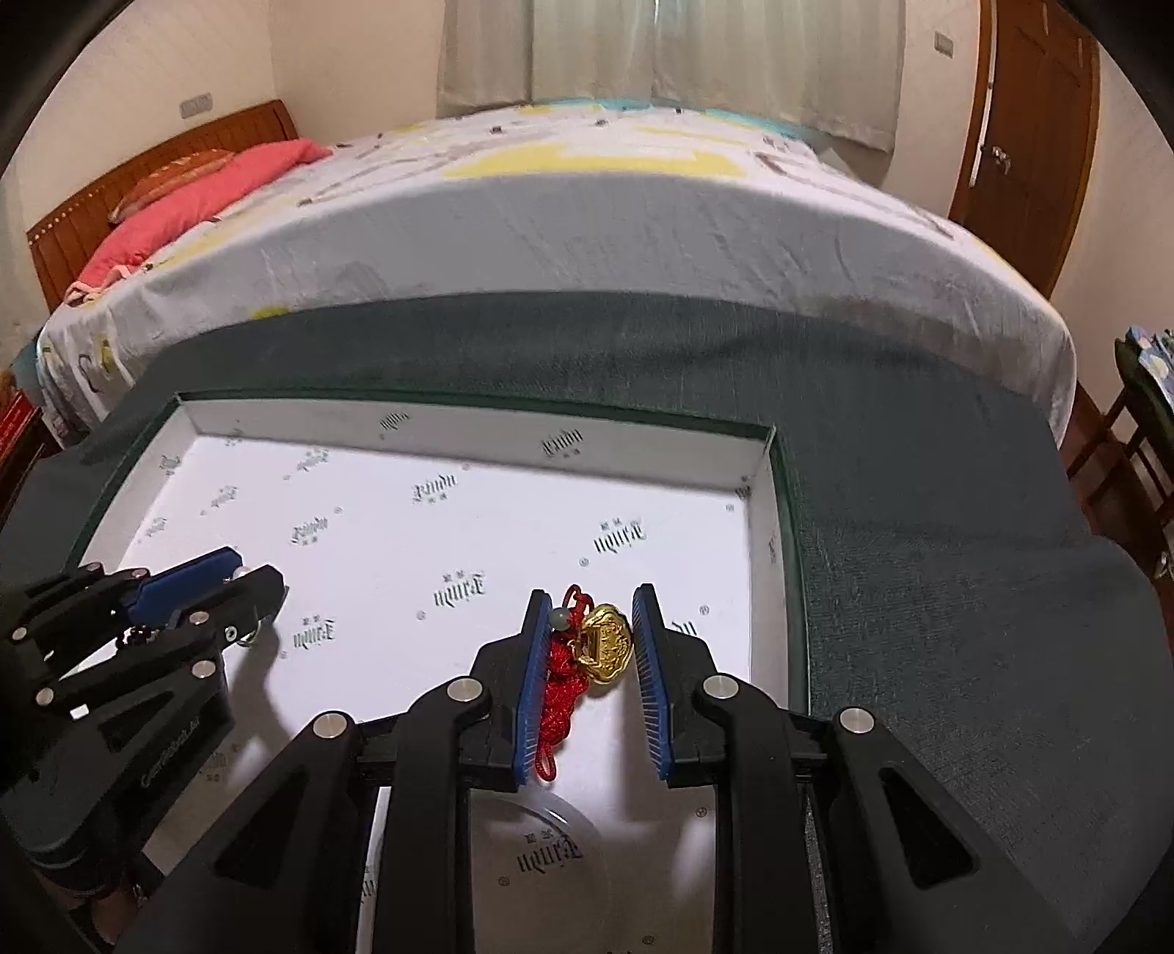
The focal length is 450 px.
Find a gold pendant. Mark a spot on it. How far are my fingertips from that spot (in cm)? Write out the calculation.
Where the fingertips would meet: at (596, 616), depth ≈ 12.9 cm
Gold pendant: at (601, 647), depth ≈ 11.9 cm
Ahead = object depth - fingertip depth = 11.9 - 12.9 = -1.0 cm
Right of the fingertips ≈ 0.1 cm
Down from the fingertips ≈ 0.6 cm
Straight-line distance = √(ahead² + right² + down²) = √((-1.0)² + 0.1² + 0.6²) = 1.2 cm
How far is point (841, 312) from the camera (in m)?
0.281
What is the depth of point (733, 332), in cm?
26.4
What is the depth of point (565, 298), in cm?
29.1
